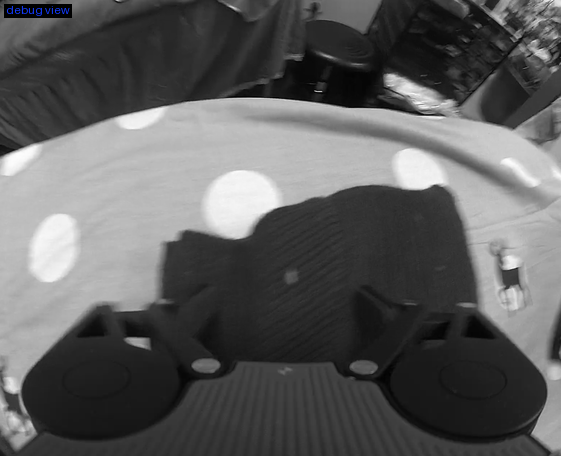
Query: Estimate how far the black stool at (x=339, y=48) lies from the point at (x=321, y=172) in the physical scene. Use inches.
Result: 30.4 inches
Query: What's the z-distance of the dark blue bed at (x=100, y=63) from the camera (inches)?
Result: 19.5 inches
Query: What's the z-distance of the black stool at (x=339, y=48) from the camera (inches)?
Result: 30.4 inches
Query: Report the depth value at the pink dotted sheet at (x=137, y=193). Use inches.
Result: 9.3 inches
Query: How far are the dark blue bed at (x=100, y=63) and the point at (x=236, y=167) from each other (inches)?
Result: 24.4 inches
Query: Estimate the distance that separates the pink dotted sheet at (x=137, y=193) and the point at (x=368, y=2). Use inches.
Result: 51.9 inches
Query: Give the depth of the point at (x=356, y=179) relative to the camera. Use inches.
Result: 10.7 inches
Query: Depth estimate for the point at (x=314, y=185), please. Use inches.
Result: 10.4 inches
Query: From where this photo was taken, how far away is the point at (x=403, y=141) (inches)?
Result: 11.6 inches
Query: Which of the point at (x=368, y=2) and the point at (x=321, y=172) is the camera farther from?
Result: The point at (x=368, y=2)
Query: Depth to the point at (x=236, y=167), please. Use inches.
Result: 10.3 inches
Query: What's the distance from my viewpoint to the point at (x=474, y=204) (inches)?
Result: 10.7 inches
